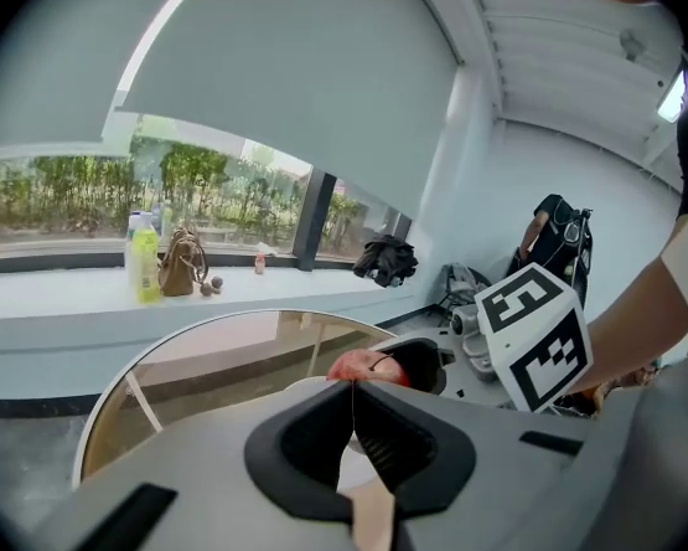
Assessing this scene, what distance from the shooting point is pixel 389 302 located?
1.388m

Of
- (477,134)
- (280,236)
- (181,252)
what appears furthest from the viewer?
(477,134)

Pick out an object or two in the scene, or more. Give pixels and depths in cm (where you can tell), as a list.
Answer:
- yellow-green bottle (143, 261)
- apple (355, 366): 15.7 cm
- brown bag (185, 266): 45.6 cm

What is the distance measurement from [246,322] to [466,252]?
8.925ft

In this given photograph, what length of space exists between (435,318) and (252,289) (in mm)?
2259

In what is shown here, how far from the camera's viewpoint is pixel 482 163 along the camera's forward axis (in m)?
1.854

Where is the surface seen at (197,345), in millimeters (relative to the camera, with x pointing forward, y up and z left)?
(273, -118, 261)

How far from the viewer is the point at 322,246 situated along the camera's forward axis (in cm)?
128.9

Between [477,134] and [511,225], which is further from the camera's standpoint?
[511,225]

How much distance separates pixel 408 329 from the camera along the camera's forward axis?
174.4cm

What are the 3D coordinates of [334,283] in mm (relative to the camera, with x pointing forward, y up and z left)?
(1030, -44, 55)

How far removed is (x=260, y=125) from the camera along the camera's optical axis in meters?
0.595

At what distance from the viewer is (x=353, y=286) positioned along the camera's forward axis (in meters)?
1.086

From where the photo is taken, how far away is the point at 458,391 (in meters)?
0.114

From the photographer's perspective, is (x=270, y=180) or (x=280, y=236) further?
(x=280, y=236)

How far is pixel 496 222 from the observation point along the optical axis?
204.5cm

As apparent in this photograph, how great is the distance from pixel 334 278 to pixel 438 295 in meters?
1.876

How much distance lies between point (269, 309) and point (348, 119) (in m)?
0.984
